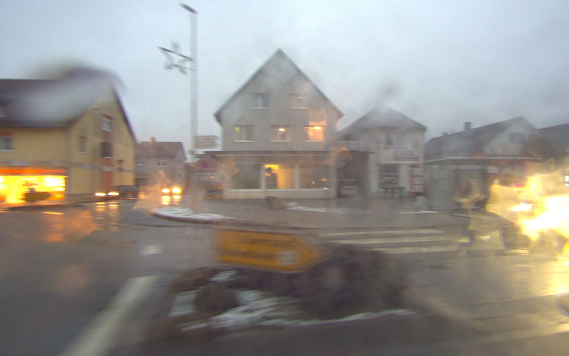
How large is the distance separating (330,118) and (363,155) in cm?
471

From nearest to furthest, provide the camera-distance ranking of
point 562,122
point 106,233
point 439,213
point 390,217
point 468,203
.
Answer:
point 106,233, point 390,217, point 439,213, point 468,203, point 562,122

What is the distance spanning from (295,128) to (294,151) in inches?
89.0

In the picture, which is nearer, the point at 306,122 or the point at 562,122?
the point at 306,122

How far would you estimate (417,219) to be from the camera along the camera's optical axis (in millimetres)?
10392

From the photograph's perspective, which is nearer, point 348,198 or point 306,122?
point 306,122

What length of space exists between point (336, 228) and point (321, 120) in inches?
712

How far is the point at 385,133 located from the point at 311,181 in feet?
27.1

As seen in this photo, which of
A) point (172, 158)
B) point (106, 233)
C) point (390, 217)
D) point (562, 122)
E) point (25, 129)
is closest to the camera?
point (106, 233)

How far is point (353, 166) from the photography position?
30193 mm

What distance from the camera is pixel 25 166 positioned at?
24734 millimetres

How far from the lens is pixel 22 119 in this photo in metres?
24.5

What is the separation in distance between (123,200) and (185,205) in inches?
473

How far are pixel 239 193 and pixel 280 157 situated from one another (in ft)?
15.4

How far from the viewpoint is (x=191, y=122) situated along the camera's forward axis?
12.1 meters

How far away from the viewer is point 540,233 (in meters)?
8.00

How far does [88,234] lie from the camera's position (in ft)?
25.6

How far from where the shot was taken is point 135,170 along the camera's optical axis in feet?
144

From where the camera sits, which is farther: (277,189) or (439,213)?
(277,189)

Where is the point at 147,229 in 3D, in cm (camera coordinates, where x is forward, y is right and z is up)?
(840, -402, -135)

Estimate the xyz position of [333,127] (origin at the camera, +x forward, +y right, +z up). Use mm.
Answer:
(25729, 4169, 4496)

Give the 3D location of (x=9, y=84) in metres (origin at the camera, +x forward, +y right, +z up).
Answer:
(29.04, -27.56, 9.11)

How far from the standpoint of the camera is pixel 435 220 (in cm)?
1004
